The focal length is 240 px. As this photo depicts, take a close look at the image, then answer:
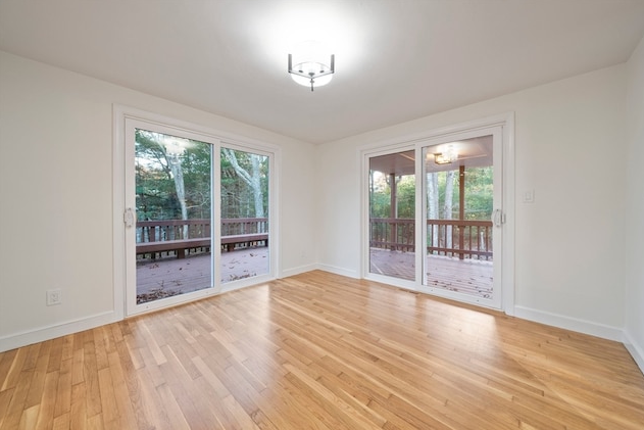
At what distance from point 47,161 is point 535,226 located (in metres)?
4.69

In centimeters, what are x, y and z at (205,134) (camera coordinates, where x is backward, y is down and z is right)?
(-319, -106, -153)

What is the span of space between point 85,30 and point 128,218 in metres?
1.64

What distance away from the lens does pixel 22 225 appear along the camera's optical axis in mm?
2051

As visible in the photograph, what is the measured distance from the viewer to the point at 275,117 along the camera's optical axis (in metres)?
3.34

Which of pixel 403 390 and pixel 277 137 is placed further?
pixel 277 137

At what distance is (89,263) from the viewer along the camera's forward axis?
237 centimetres

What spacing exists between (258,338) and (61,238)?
2.02 metres

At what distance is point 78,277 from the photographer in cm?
230

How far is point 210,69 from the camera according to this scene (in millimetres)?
2185

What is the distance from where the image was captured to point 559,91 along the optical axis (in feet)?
7.62

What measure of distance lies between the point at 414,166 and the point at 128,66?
134 inches

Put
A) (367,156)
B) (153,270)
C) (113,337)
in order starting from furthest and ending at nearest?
(367,156), (153,270), (113,337)

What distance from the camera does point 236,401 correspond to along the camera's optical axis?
4.75 ft

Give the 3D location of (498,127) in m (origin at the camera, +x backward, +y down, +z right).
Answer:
(-2.72, -1.00, 2.01)

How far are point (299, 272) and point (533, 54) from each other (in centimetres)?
399

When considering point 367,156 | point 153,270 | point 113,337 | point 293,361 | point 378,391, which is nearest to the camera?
point 378,391

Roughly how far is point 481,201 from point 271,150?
10.2 feet

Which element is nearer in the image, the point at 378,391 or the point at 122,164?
the point at 378,391

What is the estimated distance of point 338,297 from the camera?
3.15m

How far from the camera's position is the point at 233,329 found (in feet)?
7.60

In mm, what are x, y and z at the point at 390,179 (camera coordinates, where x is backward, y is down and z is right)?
(-3884, -578, 1110)

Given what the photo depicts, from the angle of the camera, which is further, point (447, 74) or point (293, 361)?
point (447, 74)
